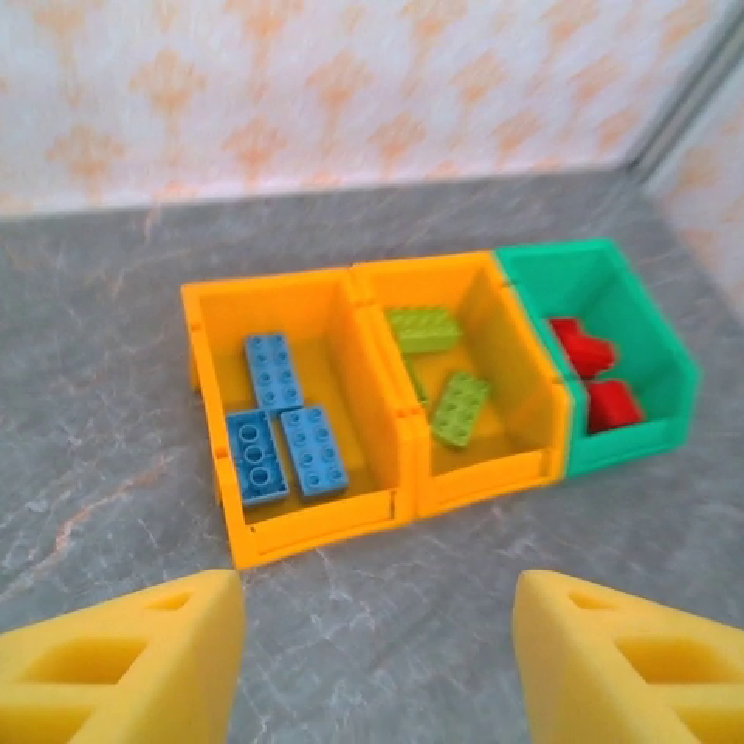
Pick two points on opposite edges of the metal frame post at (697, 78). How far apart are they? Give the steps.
Real size: about 4.3 cm
Edge pixels: (686, 70), (717, 94)
Apparent size = sqrt((717 - 686)^2 + (94 - 70)^2) = 39 px
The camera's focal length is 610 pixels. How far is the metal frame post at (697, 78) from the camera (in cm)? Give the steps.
Distance from the camera = focal length * real size / apparent size = 610 * 4.3 / 39 = 67.3 cm
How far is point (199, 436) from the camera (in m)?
0.43
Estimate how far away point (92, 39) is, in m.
0.43
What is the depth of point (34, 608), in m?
0.35
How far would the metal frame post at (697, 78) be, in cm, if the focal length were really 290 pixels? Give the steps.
Distance from the camera = focal length * real size / apparent size = 290 * 4.3 / 39 = 32.0 cm
